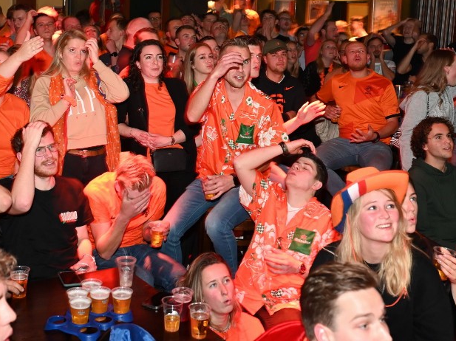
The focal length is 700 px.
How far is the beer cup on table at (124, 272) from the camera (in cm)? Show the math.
Opposite edges: (126, 255), (121, 287)
Actual size ≈ 13.6 cm
Apparent size = √((126 − 121)² + (287 − 255)²) = 32 px
Depth = focal length × actual size ÷ apparent size = 700 × 13.6 ÷ 32 = 297.5 cm
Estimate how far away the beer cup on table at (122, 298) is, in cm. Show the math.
Opposite edges: (122, 286), (122, 314)
Actual size ≈ 10.9 cm
Apparent size = 314 − 286 = 28 px
Depth = focal length × actual size ÷ apparent size = 700 × 10.9 ÷ 28 = 272.5 cm
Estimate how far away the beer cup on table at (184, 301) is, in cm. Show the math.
Opposite edges: (176, 286), (188, 320)
Actual size ≈ 14.2 cm
Apparent size = √((188 − 176)² + (320 − 286)²) = 36 px
Depth = focal length × actual size ÷ apparent size = 700 × 14.2 ÷ 36 = 276.1 cm
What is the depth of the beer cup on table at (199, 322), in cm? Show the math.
Opposite edges: (198, 302), (201, 339)
Actual size ≈ 14.4 cm
Apparent size = √((201 − 198)² + (339 − 302)²) = 37 px
Depth = focal length × actual size ÷ apparent size = 700 × 14.4 ÷ 37 = 272.4 cm
